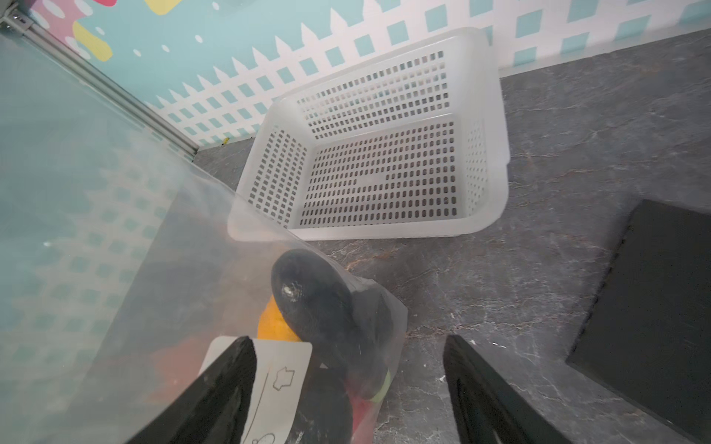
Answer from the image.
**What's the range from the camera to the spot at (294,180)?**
45.9 cm, roughly.

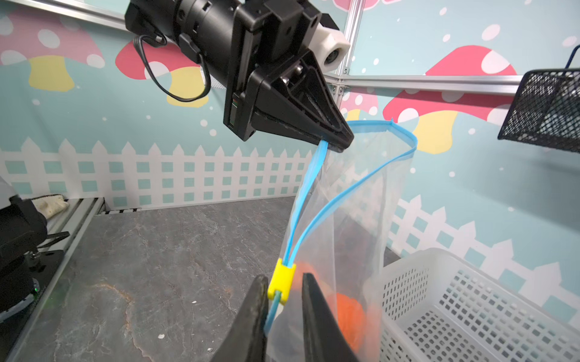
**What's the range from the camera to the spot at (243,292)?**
37.6 cm, roughly.

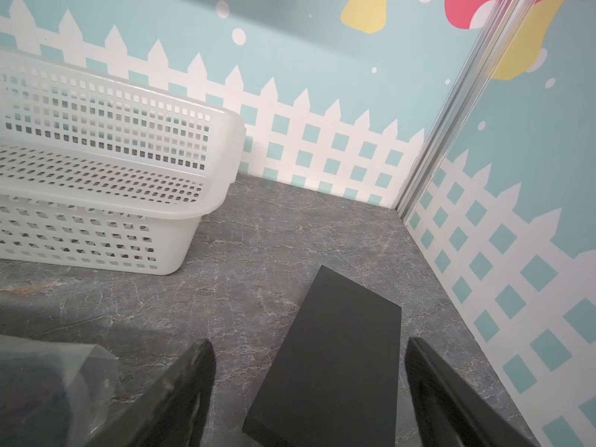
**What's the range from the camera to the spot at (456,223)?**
42.4 cm, roughly.

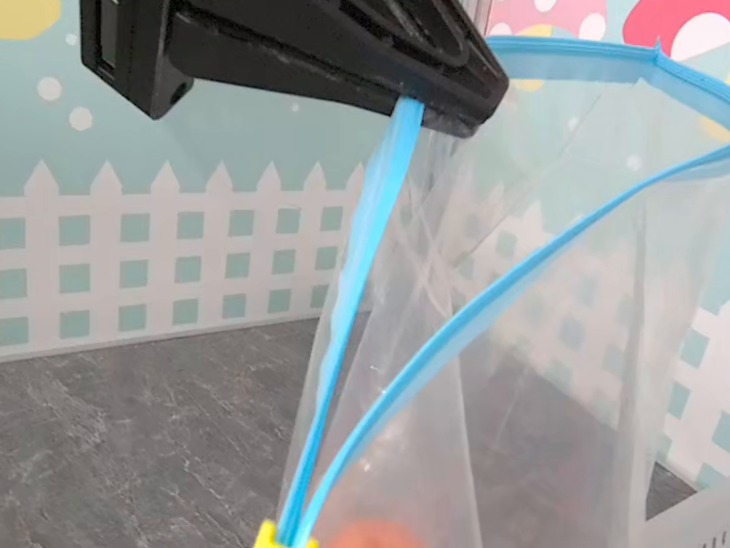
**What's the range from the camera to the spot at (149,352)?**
62.3 cm, roughly.

